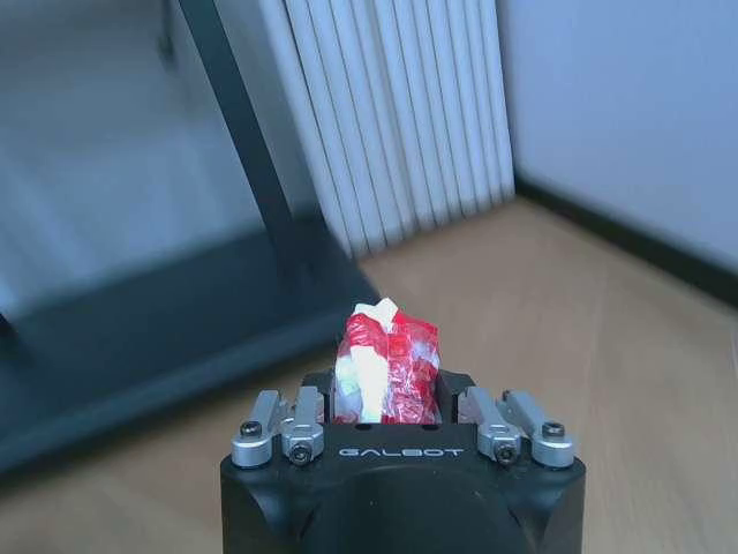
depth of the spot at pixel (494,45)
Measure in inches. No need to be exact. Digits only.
30
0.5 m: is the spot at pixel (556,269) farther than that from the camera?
Yes
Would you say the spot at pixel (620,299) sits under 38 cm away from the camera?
No
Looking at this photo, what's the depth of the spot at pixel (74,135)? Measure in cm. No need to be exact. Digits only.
77
